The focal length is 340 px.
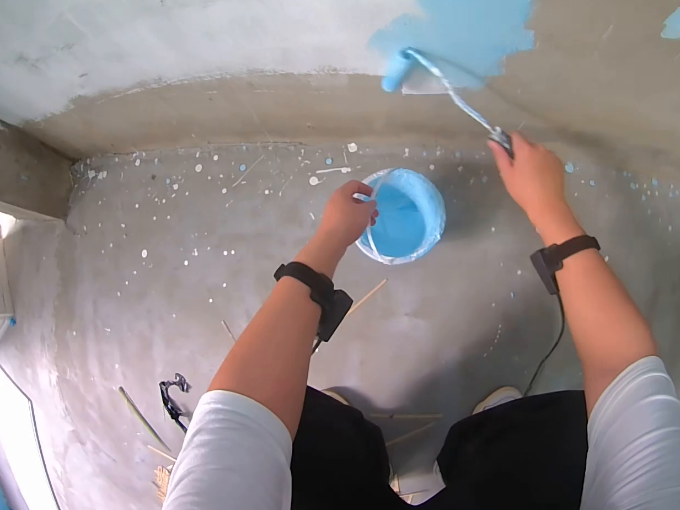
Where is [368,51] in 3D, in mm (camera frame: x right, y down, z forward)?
(31, -286, 418)

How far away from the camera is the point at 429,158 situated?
0.748m

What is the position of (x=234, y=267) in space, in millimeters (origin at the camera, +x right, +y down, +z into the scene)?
(-256, 33, 797)

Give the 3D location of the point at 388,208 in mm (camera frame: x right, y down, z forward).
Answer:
(106, -102, 731)

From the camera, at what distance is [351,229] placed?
0.453 meters

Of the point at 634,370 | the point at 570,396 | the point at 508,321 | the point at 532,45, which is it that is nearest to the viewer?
the point at 634,370

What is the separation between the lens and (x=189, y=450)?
0.228 m

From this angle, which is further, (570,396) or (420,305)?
(420,305)

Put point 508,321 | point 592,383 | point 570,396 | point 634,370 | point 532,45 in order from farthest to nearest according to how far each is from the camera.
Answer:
point 508,321 > point 570,396 > point 532,45 > point 592,383 > point 634,370

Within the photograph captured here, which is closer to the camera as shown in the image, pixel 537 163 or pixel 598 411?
pixel 598 411

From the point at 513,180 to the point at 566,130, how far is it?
11.95 inches

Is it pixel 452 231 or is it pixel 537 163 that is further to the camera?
pixel 452 231

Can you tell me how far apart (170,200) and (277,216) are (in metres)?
0.321

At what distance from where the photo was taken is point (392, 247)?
72.5cm

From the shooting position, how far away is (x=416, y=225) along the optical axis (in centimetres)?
71.1

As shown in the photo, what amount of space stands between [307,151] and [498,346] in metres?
0.637

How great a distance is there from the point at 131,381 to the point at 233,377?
784mm

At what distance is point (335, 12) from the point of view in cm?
34.5

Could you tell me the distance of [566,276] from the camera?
351 mm

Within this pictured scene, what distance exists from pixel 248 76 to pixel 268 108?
124 mm

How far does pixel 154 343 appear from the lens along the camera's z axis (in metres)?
0.813

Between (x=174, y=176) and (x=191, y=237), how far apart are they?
0.186m

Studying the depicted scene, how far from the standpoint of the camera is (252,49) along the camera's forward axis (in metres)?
0.433
